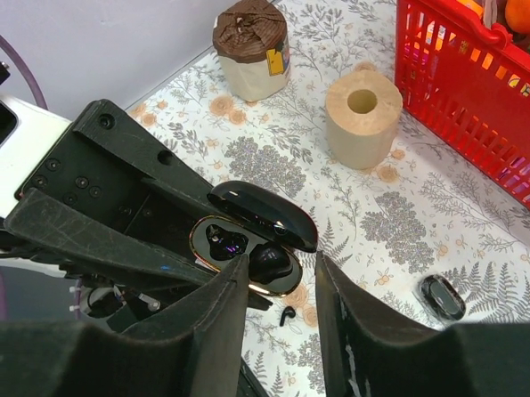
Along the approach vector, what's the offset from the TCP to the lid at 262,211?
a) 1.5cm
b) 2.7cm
a
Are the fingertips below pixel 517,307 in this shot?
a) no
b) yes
a
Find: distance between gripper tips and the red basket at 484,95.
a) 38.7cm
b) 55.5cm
a
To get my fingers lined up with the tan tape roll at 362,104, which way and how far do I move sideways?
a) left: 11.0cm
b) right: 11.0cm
b
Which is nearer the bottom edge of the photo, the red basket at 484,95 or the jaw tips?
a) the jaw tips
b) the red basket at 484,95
a
